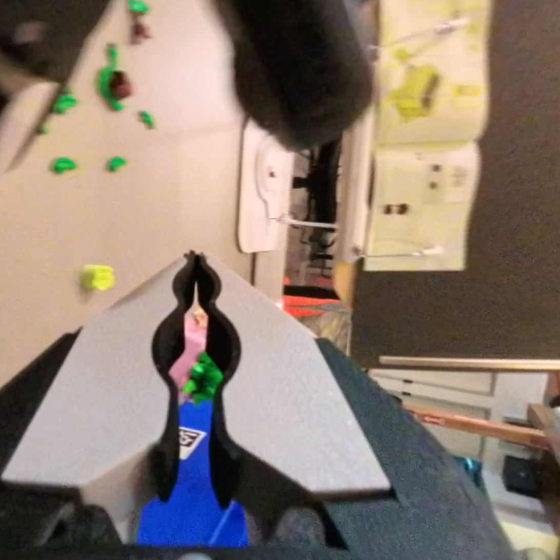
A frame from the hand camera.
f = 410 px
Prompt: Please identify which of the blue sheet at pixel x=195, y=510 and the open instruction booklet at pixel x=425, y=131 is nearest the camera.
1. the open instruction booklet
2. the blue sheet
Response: 2. the blue sheet

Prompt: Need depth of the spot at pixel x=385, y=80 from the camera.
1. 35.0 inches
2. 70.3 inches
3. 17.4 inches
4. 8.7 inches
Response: 3. 17.4 inches

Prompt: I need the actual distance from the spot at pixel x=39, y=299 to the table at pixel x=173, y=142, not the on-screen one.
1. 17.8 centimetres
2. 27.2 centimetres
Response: 1. 17.8 centimetres

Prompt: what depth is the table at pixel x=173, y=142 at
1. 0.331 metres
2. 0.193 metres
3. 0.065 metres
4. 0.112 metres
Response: 1. 0.331 metres

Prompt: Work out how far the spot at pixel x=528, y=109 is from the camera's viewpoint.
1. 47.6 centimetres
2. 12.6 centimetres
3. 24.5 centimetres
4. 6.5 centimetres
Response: 1. 47.6 centimetres

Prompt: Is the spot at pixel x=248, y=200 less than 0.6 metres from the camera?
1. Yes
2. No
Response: 1. Yes

